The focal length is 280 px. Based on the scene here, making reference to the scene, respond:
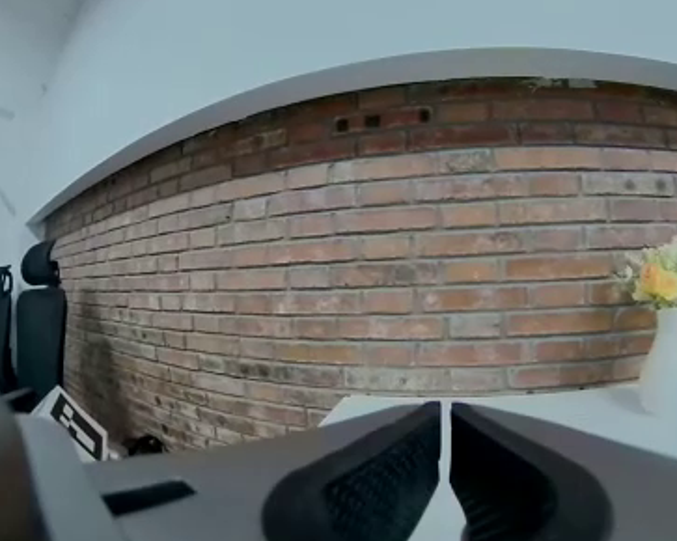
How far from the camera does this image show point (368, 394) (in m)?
0.636

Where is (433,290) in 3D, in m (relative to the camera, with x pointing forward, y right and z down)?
(0.561, 0.193, 0.042)

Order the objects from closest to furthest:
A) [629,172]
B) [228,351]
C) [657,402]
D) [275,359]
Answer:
1. [657,402]
2. [629,172]
3. [275,359]
4. [228,351]

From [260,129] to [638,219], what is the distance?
3.135 feet

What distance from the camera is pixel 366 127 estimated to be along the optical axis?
0.618 m

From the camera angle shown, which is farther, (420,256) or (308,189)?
(308,189)

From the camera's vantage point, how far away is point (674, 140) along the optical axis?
295 mm

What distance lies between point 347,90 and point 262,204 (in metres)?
0.346

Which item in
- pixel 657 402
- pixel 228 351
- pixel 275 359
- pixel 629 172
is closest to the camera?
pixel 657 402

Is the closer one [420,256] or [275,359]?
[420,256]

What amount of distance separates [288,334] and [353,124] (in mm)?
527

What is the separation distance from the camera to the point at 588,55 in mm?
295

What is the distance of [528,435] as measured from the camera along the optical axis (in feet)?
0.215

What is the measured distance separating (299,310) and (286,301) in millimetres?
42

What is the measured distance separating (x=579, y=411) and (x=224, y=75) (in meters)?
1.056

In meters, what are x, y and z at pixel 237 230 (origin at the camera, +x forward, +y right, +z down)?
(0.783, -0.270, -0.104)

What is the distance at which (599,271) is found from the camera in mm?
403

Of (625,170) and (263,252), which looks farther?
(263,252)

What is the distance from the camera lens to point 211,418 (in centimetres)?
88.0

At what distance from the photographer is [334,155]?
653 millimetres

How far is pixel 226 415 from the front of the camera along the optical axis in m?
0.846

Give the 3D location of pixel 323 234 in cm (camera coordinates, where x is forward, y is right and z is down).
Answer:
(66.9, -3.6, -8.3)

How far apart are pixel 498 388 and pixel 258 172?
784 millimetres
